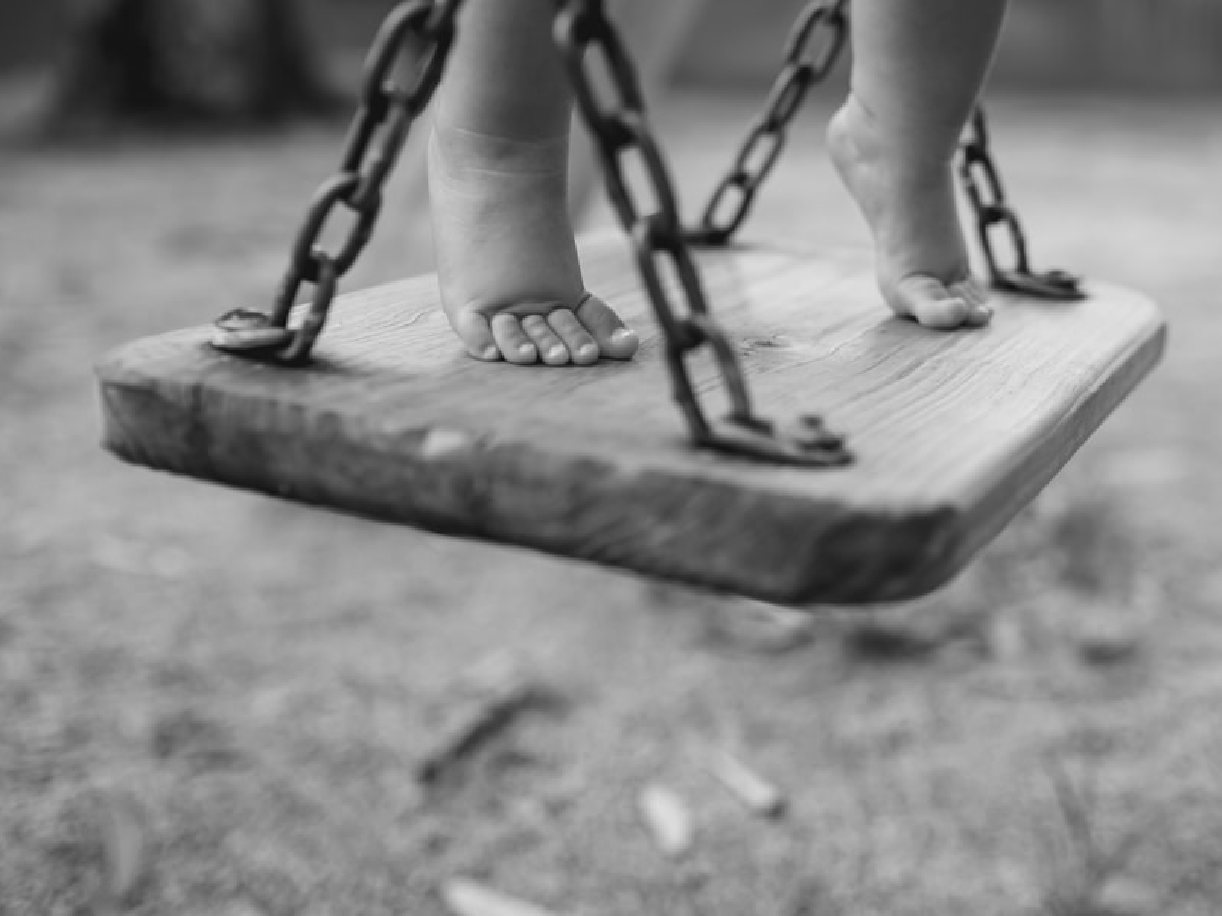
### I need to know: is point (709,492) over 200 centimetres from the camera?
no

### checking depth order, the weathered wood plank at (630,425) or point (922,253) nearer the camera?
weathered wood plank at (630,425)

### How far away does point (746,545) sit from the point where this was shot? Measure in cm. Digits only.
93.1

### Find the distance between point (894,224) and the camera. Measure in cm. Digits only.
127.9

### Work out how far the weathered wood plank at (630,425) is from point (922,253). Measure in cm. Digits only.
32.0

